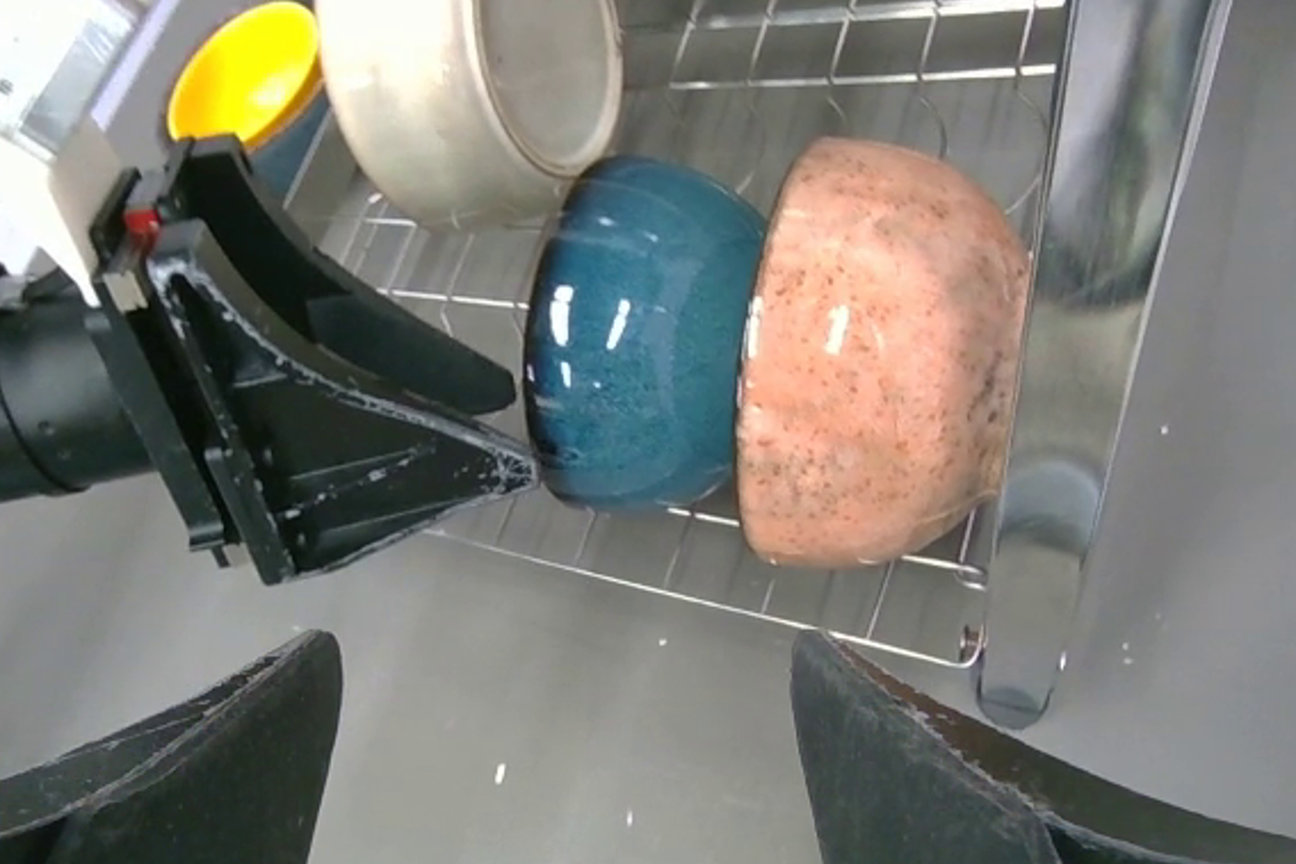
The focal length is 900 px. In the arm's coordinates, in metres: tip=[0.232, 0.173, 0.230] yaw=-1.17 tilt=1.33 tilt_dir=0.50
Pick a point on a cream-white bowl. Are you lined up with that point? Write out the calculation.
Cream-white bowl: pixel (478, 76)
Where the gripper would land if lowered straight down: (798, 811)
Error right in the image ≈ -0.064 m
Error up in the image ≈ 0.243 m
Image right, in the arm's axes = (cos(yaw), sin(yaw)) = (cos(-1.17), sin(-1.17)) = (0.390, -0.921)
Image up, in the arm's axes = (-sin(yaw), cos(yaw)) = (0.921, 0.390)
Move = error right · image right + error up · image up = -0.064 · (0.390, -0.921) + 0.243 · (0.921, 0.390) = (0.199, 0.154) m
Target = tip + move = (0.232, 0.173) + (0.199, 0.154) = (0.431, 0.327) m
Length of the move = √(0.199² + 0.154²) = 0.252 m
Lined up (within 0.02 m)? 0.252 ≥ 0.02, so no
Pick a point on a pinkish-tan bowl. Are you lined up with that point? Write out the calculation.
Pinkish-tan bowl: pixel (884, 349)
Where the gripper would land if lowered straight down: (798, 811)
Error right in the image ≈ 0.057 m
Error up in the image ≈ 0.084 m
Image right, in the arm's axes = (cos(yaw), sin(yaw)) = (cos(-1.17), sin(-1.17)) = (0.390, -0.921)
Image up, in the arm's axes = (-sin(yaw), cos(yaw)) = (0.921, 0.390)
Move = error right · image right + error up · image up = 0.057 · (0.390, -0.921) + 0.084 · (0.921, 0.390) = (0.100, -0.020) m
Target = tip + move = (0.232, 0.173) + (0.100, -0.020) = (0.332, 0.153) m
Length of the move = √(0.100² + (-0.020)²) = 0.102 m
Lined up (within 0.02 m)? 0.102 ≥ 0.02, so no
